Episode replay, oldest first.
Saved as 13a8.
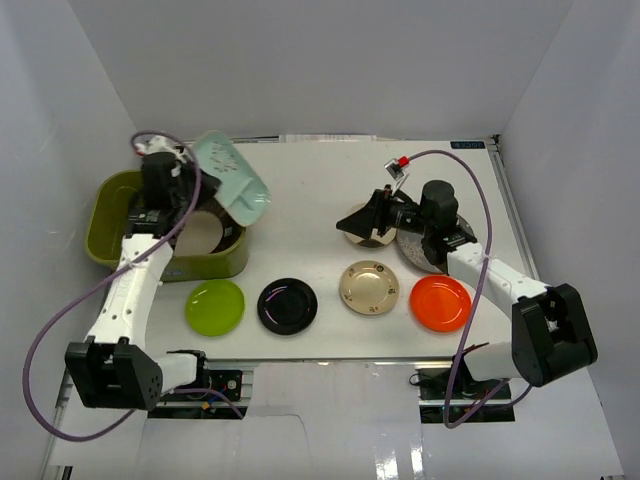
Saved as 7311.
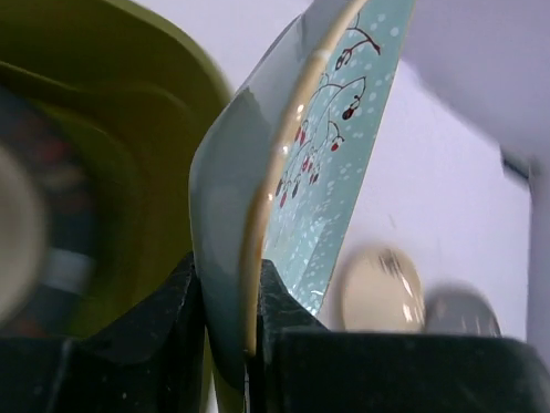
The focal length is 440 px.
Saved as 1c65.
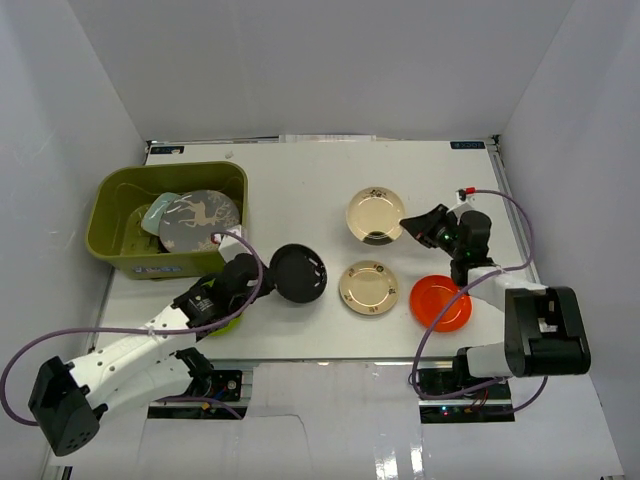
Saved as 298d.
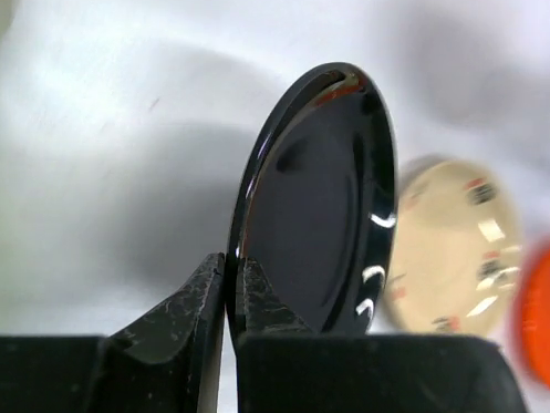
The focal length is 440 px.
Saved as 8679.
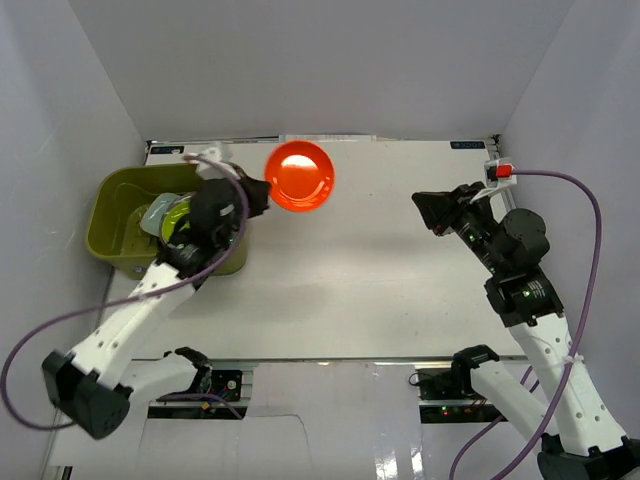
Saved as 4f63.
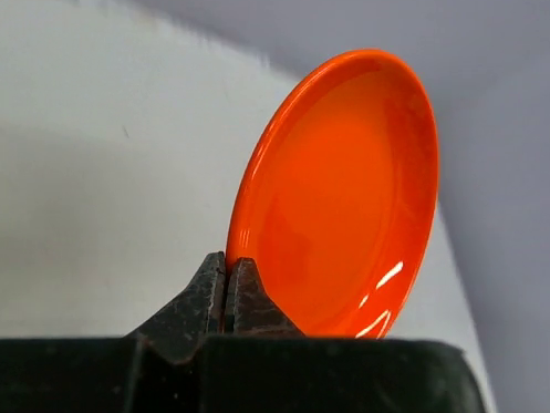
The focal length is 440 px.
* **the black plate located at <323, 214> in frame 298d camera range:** 20.2 cm
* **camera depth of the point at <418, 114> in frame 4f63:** 21.5 cm
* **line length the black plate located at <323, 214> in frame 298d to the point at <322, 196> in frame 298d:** 0.9 cm
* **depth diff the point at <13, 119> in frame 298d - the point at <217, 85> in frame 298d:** -5.6 cm
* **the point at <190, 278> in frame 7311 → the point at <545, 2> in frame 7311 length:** 59.3 cm
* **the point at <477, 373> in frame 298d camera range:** 3.3 cm
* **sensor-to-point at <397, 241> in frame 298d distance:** 33.2 cm
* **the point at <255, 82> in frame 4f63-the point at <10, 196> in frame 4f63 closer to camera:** the point at <10, 196> in frame 4f63
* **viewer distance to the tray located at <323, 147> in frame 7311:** 17.6 cm
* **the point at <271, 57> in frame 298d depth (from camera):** 28.5 cm
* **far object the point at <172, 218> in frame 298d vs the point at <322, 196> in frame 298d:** the point at <172, 218> in frame 298d
